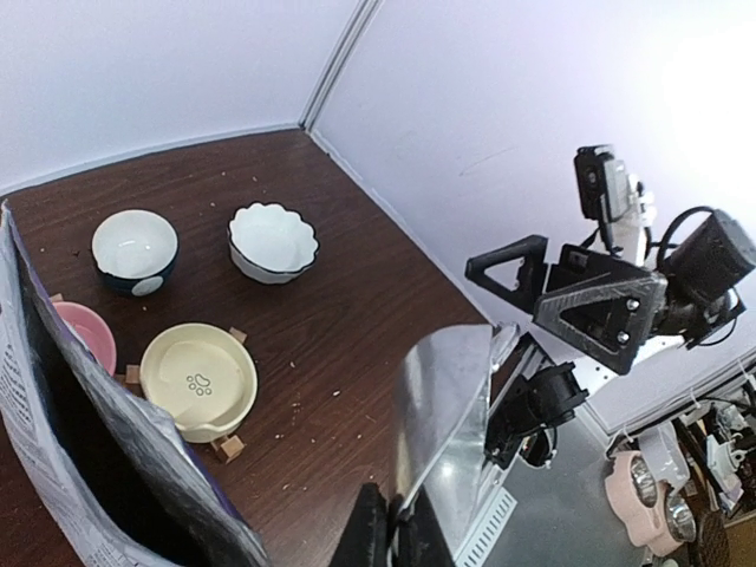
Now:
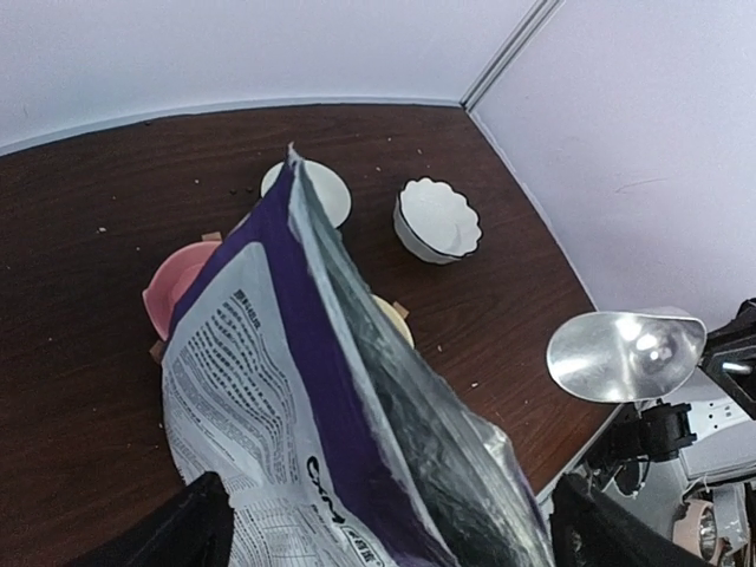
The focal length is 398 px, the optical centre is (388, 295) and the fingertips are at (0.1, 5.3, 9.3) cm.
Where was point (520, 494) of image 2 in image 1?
[200, 471]
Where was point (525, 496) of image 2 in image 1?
[205, 473]
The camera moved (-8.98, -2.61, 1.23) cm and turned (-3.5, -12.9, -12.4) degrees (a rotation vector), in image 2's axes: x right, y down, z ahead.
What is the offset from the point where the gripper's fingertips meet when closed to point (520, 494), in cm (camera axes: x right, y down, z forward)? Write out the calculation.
Match in image 1: (200, 471)
Lens distortion: too large to triangulate
Depth by eye ≈ 11.2 cm
Right of the camera ≈ 4.2 cm
Down from the camera ≈ 6.4 cm
From the fingertips = (right, down, depth) - fingertips = (4.2, 6.4, 11.2) - (0.1, 5.3, 9.3) = (4.1, 1.1, 1.9) cm
Between the fingers? maybe
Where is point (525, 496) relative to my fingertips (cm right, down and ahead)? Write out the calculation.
Match in image 1: (205, 473)
Lens distortion: too large to triangulate
Depth by eye ≈ 11.2 cm
Right of the camera ≈ 4.4 cm
Down from the camera ≈ 6.5 cm
From the fingertips = (right, down, depth) - fingertips = (4.4, 6.5, 11.2) - (0.1, 5.3, 9.3) = (4.3, 1.2, 1.9) cm
Between the fingers? no
